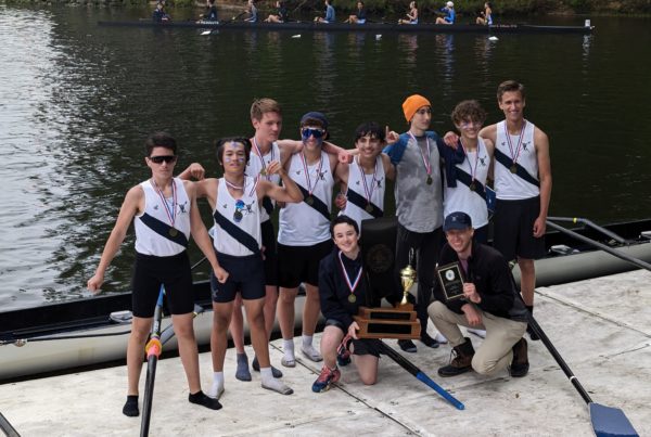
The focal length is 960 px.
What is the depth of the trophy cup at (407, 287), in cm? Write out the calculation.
Endpoints: (408, 264), (406, 304)
Real span ≈ 32.4 cm
Span in the image = √((408 − 406)² + (304 − 264)²) = 40 px
Depth = focal length × real span / span in the image = 960 × 32.4 / 40 = 777.6 cm
